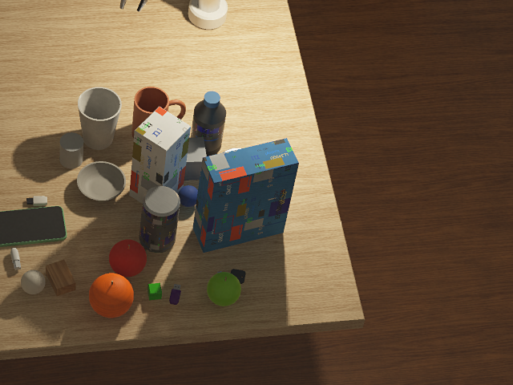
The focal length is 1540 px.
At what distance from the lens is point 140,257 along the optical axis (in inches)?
106.36

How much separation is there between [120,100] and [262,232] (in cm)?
35.9

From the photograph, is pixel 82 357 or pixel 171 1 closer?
pixel 171 1

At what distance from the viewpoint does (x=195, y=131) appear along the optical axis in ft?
9.422

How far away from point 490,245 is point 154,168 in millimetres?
1462

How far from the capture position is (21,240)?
2747 millimetres

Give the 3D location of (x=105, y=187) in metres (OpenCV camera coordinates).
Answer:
(-0.279, -0.010, 2.842)

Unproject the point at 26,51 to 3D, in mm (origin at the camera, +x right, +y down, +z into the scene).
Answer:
(-451, -276, 3019)

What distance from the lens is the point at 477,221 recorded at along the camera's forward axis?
3992 mm

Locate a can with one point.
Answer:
[159,219]

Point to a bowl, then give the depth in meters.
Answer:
(101, 181), 2.849 meters

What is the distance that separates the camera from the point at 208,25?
10.152 feet

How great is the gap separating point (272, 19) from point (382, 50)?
3.965 ft

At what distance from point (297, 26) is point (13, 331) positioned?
1900 millimetres

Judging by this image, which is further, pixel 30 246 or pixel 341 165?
pixel 341 165

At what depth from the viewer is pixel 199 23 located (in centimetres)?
309.5

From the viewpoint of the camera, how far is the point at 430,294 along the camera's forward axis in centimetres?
384.0

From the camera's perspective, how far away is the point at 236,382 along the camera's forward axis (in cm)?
362.9

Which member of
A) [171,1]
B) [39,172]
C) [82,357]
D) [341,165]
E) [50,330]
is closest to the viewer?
[50,330]
